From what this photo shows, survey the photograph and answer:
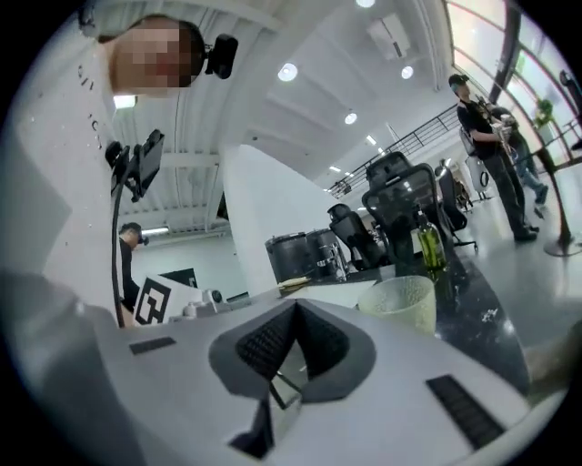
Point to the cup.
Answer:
[400,304]

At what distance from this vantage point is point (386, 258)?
125.4 cm
